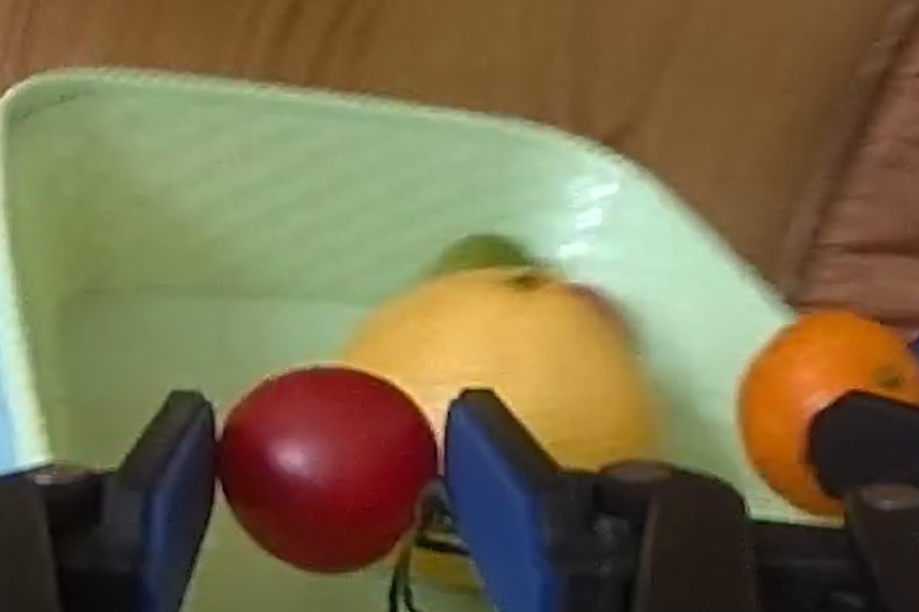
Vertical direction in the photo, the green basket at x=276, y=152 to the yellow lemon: down.
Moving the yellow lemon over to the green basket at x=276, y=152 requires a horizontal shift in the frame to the left.
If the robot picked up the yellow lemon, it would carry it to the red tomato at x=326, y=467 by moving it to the left in the frame.
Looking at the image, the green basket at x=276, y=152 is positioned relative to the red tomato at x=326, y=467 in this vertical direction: up.
